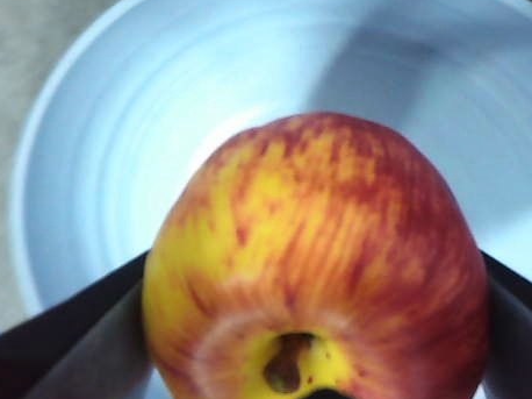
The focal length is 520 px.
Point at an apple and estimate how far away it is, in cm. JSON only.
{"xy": [315, 262], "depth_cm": 7.9}
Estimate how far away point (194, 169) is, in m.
0.182
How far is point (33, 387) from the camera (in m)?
0.073
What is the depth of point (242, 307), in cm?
8.1
